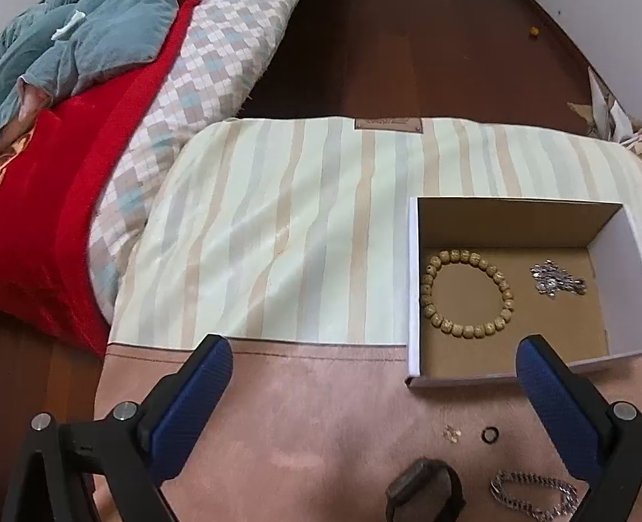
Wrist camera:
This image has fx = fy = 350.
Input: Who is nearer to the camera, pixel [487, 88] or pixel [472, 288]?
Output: pixel [472, 288]
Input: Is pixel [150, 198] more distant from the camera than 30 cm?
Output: yes
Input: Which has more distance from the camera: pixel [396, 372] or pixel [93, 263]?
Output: pixel [93, 263]
